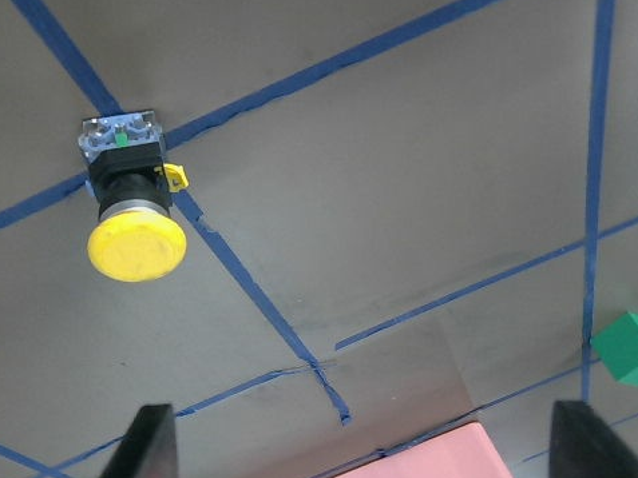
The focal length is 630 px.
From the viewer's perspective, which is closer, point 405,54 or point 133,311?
point 405,54

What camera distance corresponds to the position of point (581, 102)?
361mm

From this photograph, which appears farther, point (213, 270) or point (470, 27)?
point (213, 270)

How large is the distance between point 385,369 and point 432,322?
6.8cm

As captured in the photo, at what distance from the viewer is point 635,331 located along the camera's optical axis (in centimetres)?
57.0

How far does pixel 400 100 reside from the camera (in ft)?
1.069

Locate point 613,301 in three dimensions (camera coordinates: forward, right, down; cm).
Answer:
(55.6, 26.2, 5.5)

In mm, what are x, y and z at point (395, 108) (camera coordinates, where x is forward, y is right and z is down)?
(329, 40, -68)

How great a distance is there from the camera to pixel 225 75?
0.288 m

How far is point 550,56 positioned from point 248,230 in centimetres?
18.9

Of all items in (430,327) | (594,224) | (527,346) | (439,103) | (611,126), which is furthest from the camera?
(527,346)

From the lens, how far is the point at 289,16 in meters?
0.275

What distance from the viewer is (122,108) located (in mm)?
286

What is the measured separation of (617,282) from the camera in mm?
532

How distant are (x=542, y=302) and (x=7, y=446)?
441 mm

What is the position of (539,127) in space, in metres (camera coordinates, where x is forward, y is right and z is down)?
(0.368, 0.129, -0.065)

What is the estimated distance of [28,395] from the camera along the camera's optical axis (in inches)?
16.90

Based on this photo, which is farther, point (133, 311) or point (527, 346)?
point (527, 346)

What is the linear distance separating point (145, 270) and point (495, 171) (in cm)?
22.8

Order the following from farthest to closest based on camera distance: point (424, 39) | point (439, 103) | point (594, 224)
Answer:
point (594, 224) → point (439, 103) → point (424, 39)

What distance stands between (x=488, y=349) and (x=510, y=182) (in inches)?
8.40

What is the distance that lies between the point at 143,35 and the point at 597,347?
0.516 meters

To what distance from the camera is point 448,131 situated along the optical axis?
13.83 inches
